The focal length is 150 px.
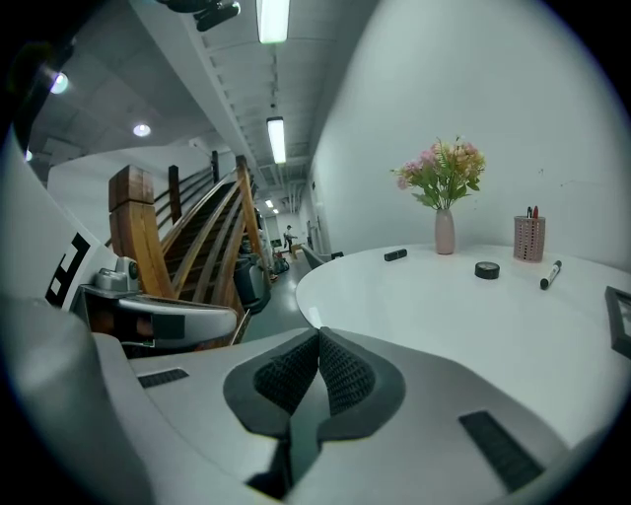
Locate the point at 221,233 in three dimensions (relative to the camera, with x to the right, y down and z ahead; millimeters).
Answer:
(-925, -183, 1272)

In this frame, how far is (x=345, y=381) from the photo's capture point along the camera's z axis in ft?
0.212

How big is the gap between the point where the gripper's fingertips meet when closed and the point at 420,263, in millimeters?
365

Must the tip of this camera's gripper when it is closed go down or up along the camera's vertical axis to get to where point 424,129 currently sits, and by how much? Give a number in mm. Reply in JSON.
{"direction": "up", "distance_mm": 597}

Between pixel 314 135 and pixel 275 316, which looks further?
pixel 314 135

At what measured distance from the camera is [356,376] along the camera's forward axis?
59 mm

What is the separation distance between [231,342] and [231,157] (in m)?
4.985

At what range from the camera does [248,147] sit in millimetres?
2216

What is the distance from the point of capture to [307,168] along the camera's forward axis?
11.073 ft

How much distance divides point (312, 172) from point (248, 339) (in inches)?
124.35

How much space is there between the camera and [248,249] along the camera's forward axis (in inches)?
98.00

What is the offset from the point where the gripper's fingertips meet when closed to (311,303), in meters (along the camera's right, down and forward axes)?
(-0.007, 0.044, 0.168)

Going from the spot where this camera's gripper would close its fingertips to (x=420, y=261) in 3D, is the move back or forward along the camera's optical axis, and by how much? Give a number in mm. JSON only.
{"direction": "forward", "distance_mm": 255}

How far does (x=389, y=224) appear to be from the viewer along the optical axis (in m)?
0.938

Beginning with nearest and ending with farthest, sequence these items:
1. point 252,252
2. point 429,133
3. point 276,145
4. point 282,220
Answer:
point 429,133, point 276,145, point 252,252, point 282,220

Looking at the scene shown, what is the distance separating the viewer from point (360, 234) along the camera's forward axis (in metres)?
1.425

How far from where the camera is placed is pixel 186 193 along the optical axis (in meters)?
2.559

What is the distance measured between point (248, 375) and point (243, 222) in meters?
2.624

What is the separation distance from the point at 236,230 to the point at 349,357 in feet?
7.287

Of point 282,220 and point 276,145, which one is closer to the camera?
point 276,145

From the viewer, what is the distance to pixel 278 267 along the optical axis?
12.263 feet

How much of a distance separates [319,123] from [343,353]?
256.5 centimetres

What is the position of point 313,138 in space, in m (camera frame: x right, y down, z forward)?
(-0.094, -2.051, 2.300)

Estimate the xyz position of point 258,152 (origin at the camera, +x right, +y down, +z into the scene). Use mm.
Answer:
(-1206, -2033, 2576)

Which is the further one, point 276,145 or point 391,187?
point 276,145

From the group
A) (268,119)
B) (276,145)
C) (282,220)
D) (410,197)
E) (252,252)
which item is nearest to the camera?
(410,197)

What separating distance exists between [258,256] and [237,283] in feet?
1.716
